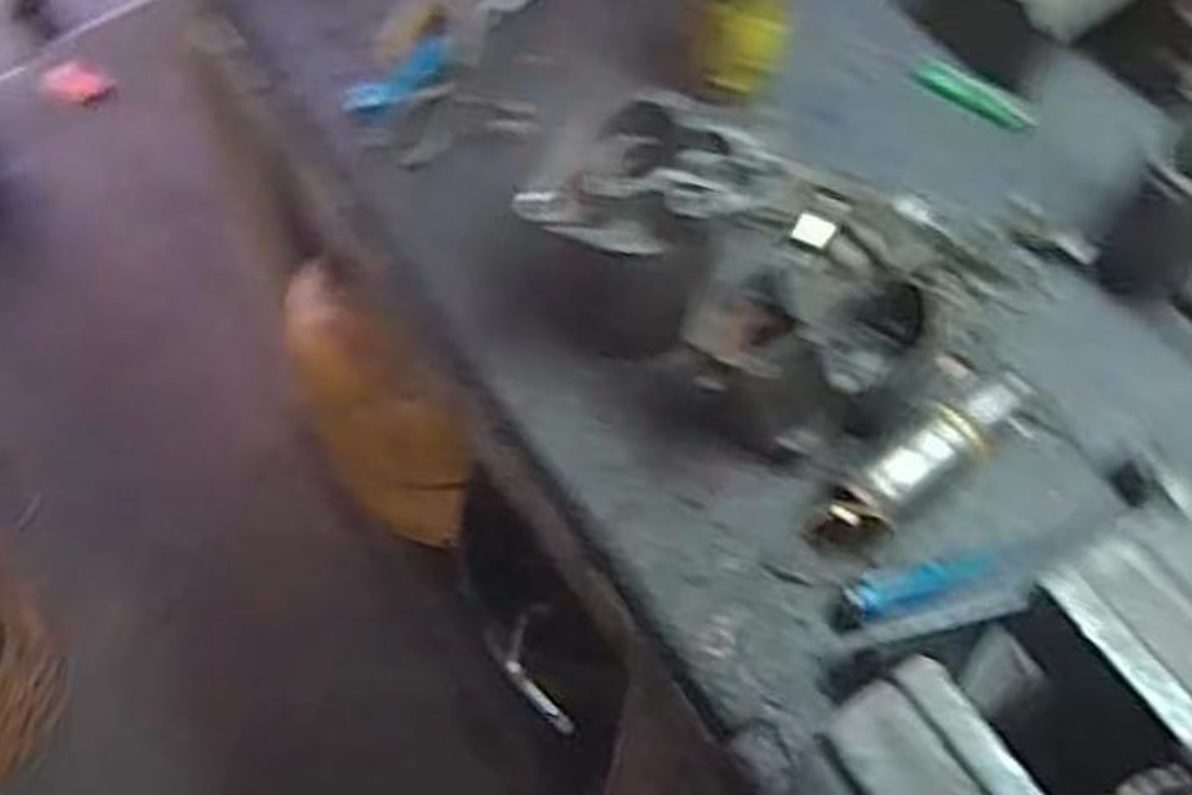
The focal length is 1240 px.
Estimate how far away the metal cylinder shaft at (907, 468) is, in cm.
75.4
